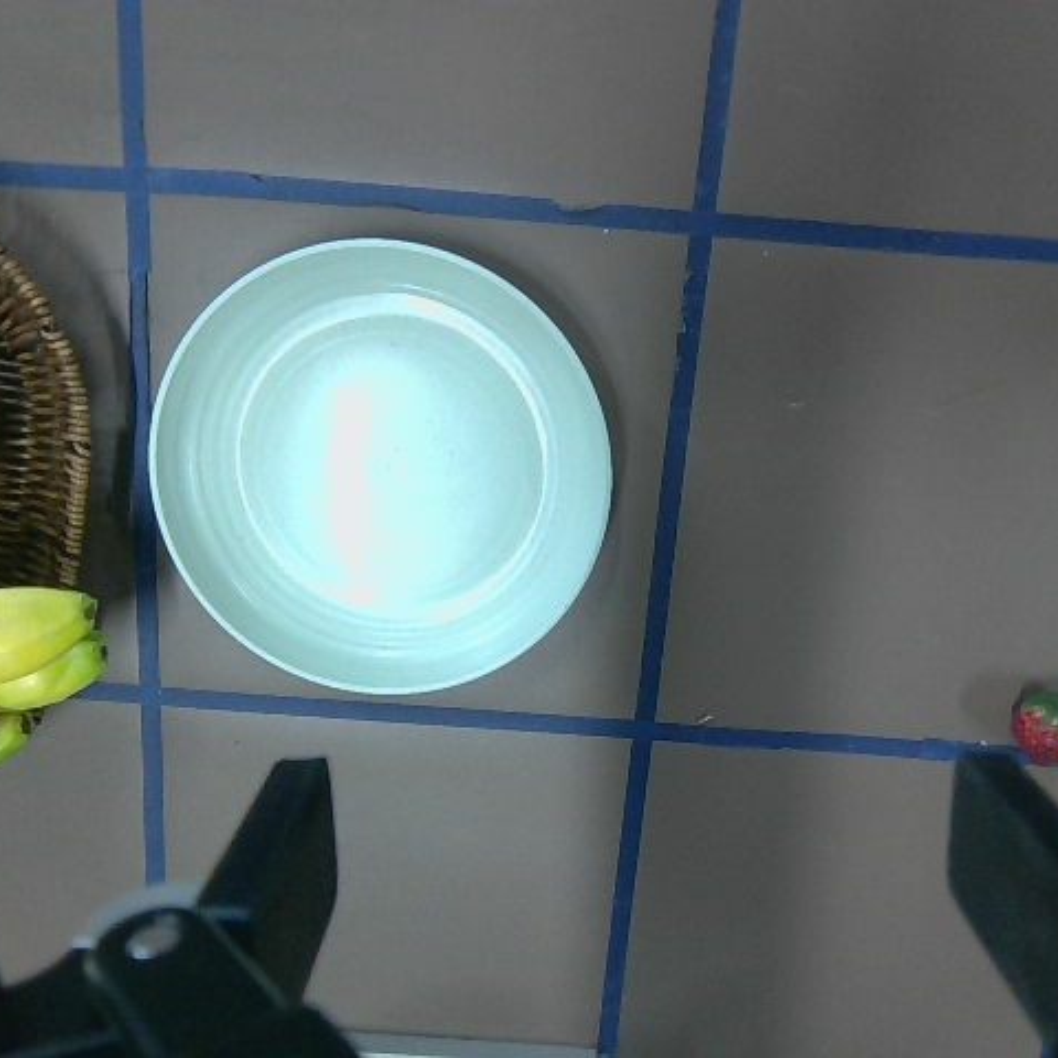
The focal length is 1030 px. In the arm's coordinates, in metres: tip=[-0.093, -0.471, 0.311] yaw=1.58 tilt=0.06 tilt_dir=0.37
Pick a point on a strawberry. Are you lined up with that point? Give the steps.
Strawberry: at (1045, 721)
Where the gripper would land: (595, 442)
Offset right in the image ≈ 0.207 m
Offset up in the image ≈ -0.134 m
Image right, in the arm's axes = (cos(yaw), sin(yaw)) = (cos(1.58), sin(1.58)) = (-0.009, 1.000)
Image up, in the arm's axes = (-sin(yaw), cos(yaw)) = (-1.000, -0.009)
Move = offset right × image right + offset up × image up = 0.207 × (-0.009, 1.000) + (-0.134) × (-1.000, -0.009) = (0.132, 0.208) m
New position = tip + move = (-0.093, -0.471) + (0.132, 0.208) = (0.039, -0.263) m
Distance to move = √(0.132² + 0.208²) = 0.246 m
Lined up (within 0.02 m)? 0.246 ≥ 0.02, so no
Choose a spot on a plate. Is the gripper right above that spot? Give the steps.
Plate: at (380, 452)
Where the gripper would land: (595, 442)
Offset right in the image ≈ -0.094 m
Offset up in the image ≈ -0.005 m
Image right, in the arm's axes = (cos(yaw), sin(yaw)) = (cos(1.58), sin(1.58)) = (-0.009, 1.000)
Image up, in the arm's axes = (-sin(yaw), cos(yaw)) = (-1.000, -0.009)
Move = offset right × image right + offset up × image up = -0.094 × (-0.009, 1.000) + (-0.005) × (-1.000, -0.009) = (0.006, -0.094) m
New position = tip + move = (-0.093, -0.471) + (0.006, -0.094) = (-0.087, -0.565) m
Distance to move = √(0.006² + (-0.094)²) = 0.094 m
Lined up (within 0.02 m)? 0.094 ≥ 0.02, so no
